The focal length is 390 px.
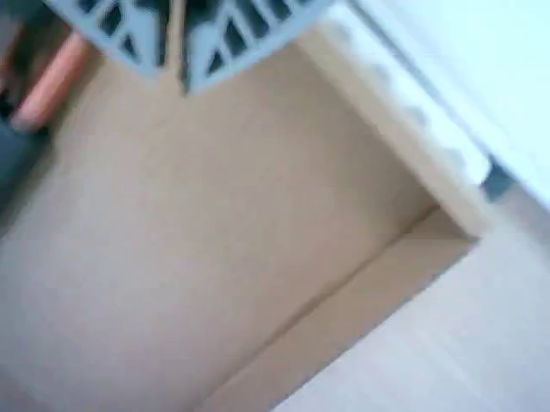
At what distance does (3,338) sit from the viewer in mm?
189

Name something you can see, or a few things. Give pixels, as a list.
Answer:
- box wall (361, 293)
- dark sleeve (13, 150)
- orange bolt (54, 79)
